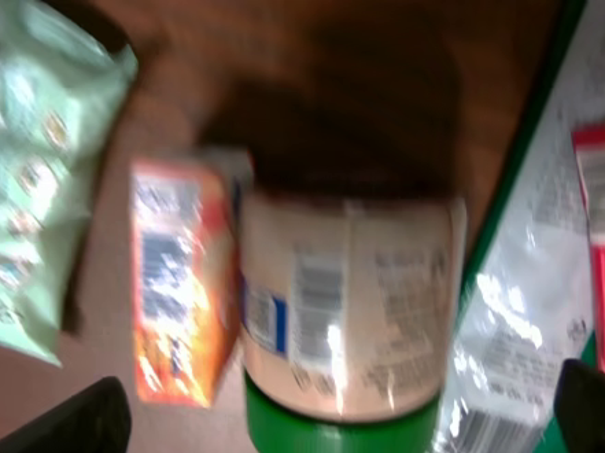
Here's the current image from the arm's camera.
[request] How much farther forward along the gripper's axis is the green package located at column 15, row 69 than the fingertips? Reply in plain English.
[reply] In the pointing direction, the distance still to close between the jaws and the green package located at column 15, row 69 is 7.2 cm.
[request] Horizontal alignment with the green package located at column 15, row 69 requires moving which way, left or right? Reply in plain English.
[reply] Aligning the TCP with the green package located at column 15, row 69 requires a shift to the left.
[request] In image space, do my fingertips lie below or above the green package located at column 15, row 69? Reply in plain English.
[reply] In the shot, the fingertips are below the green package located at column 15, row 69.
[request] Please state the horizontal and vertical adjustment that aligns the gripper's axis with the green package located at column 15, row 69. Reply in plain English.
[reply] To line the gripper up with the green package located at column 15, row 69 in its own frame, it should move 9.6 cm left and 6.4 cm up.
